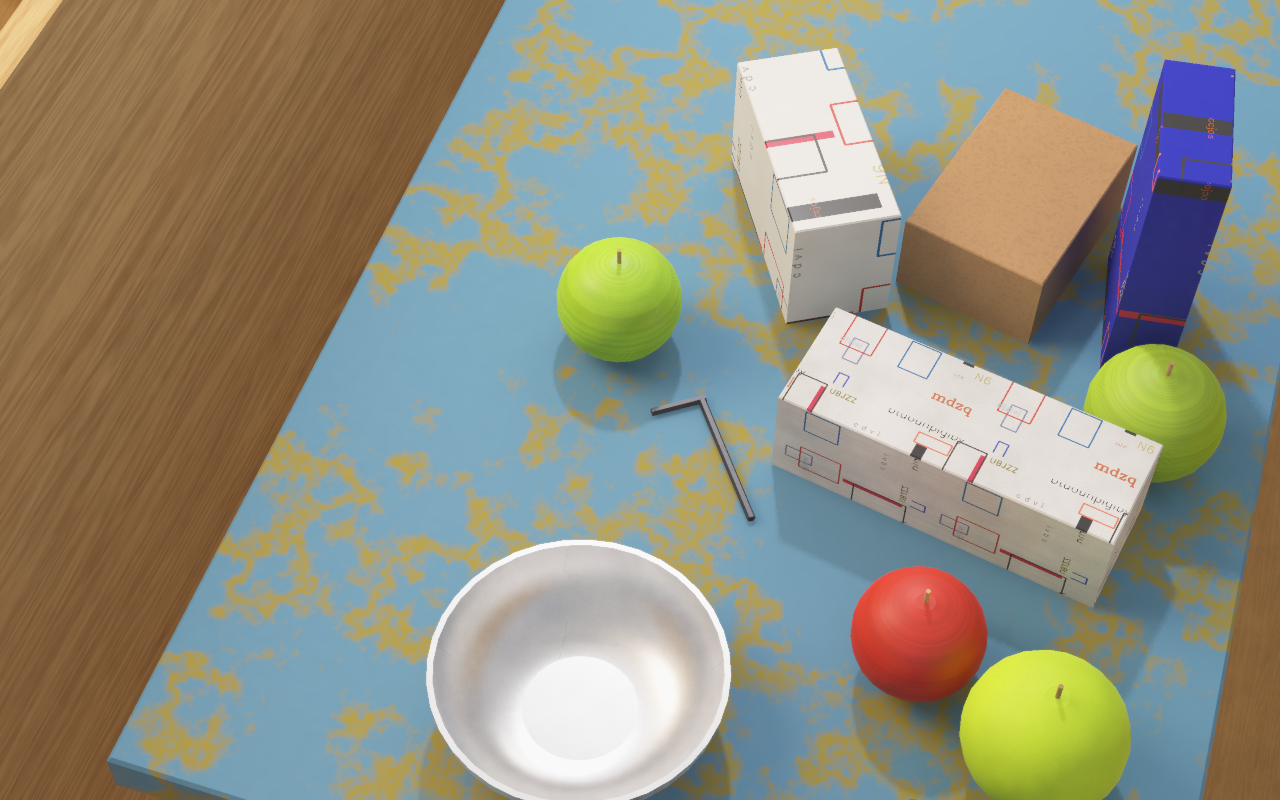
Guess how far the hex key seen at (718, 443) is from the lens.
Approximately 117.4 centimeters
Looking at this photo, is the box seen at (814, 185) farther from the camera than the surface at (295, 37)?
No
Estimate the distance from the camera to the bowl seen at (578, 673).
Approximately 108.8 centimeters
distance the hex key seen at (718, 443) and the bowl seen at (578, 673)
Approximately 16.2 centimeters
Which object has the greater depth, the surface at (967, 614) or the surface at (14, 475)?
The surface at (14, 475)
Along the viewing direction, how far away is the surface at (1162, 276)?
Approximately 113.6 centimeters
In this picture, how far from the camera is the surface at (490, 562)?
Approximately 113.2 centimeters
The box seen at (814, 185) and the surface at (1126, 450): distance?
Approximately 22.8 centimeters
